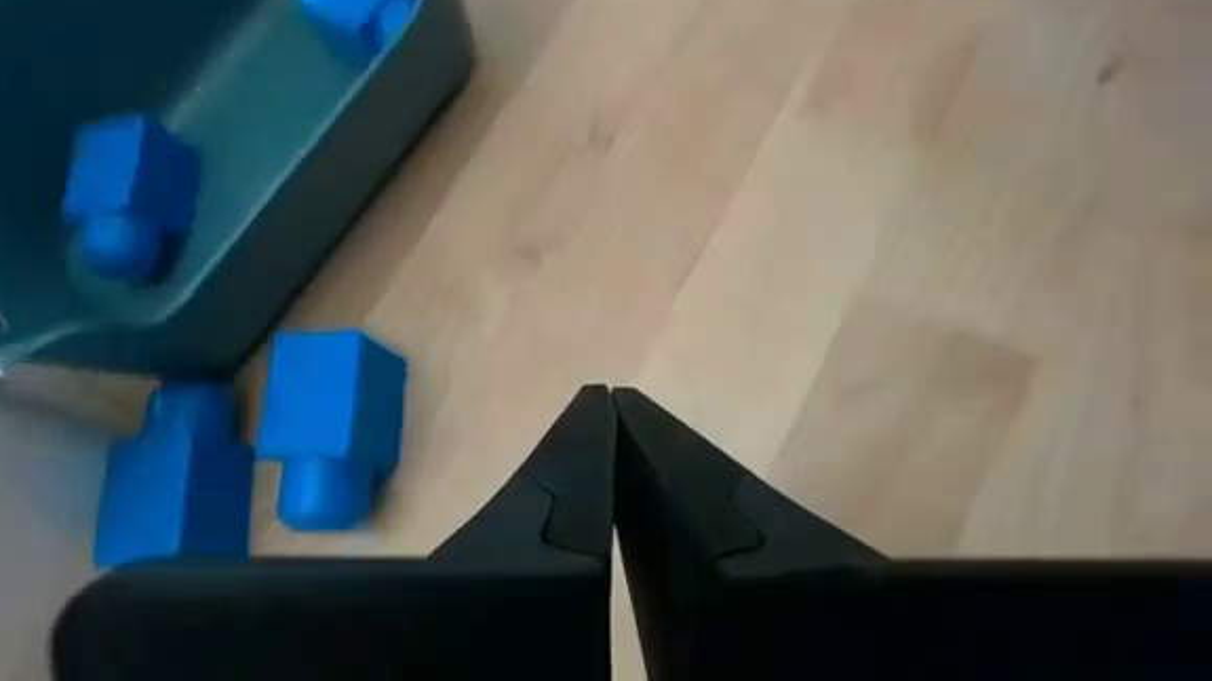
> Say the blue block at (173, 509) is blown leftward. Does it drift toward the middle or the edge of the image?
the edge
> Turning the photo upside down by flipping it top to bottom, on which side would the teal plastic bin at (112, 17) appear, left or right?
left
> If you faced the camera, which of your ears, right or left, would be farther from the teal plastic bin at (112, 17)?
left
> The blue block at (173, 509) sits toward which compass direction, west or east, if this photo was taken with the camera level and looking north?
west
